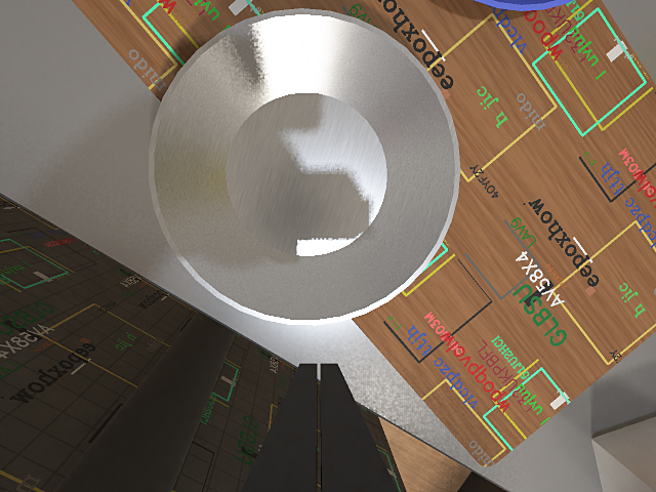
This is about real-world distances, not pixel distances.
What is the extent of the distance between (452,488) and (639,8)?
1434 mm

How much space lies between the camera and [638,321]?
0.278 metres

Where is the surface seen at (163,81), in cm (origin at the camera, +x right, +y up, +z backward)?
(-9.4, 9.4, -23.3)

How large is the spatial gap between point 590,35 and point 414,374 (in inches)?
9.41

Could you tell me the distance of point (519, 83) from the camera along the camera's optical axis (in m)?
0.250

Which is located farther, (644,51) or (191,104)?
(644,51)

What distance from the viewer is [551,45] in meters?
0.249

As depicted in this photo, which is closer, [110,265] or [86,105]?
[86,105]

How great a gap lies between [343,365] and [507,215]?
143mm

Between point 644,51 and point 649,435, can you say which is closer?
point 644,51

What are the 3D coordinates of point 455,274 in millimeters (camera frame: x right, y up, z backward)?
(82, -18, -263)

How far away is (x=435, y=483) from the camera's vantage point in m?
1.313

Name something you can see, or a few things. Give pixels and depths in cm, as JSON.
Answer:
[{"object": "plate", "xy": [303, 166], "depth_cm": 24.2}]

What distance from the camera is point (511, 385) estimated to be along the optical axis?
277 millimetres

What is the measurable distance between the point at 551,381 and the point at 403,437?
1.128 metres

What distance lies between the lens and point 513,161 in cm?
25.6

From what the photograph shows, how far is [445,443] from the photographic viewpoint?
0.279 meters

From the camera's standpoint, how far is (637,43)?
0.253 m
